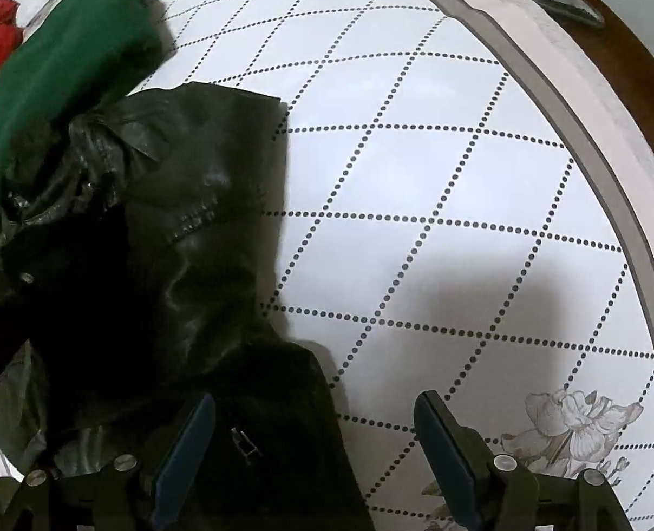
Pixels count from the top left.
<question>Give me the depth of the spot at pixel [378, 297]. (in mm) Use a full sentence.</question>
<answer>The spot at pixel [378, 297] is at a depth of 175 millimetres.</answer>
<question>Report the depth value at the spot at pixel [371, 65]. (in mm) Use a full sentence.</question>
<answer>Relative to the camera, the spot at pixel [371, 65] sits at a depth of 195 millimetres.</answer>
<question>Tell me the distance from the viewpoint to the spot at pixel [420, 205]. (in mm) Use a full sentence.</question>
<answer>In this image, the depth of the spot at pixel [420, 205] is roughly 175 millimetres.</answer>
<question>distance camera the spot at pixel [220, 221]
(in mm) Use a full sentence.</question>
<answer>The estimated depth of the spot at pixel [220, 221] from the camera is 176 millimetres.</answer>
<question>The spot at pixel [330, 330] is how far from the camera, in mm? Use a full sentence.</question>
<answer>The z-distance from the camera to the spot at pixel [330, 330] is 181 millimetres.</answer>
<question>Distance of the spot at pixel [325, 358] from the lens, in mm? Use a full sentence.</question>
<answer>Seen from the camera, the spot at pixel [325, 358] lies at a depth of 180 millimetres.</answer>
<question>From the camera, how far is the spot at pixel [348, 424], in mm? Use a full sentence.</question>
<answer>In this image, the depth of the spot at pixel [348, 424] is roughly 172 millimetres.</answer>
